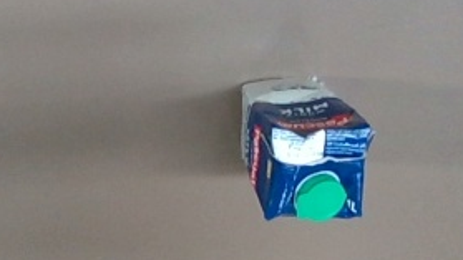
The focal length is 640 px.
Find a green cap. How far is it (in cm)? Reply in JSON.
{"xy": [321, 196], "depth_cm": 42.1}
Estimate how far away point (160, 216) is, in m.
0.624
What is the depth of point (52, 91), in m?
0.599
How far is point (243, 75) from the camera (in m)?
0.593
